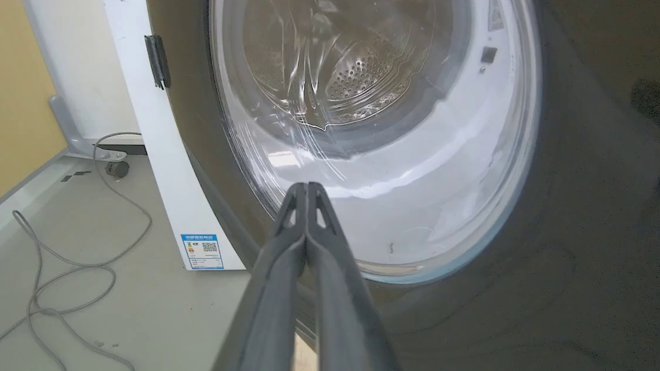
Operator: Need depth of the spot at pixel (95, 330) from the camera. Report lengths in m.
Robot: 0.520
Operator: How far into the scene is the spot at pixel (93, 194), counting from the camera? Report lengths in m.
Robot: 0.826
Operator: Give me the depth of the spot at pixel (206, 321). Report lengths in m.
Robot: 0.552
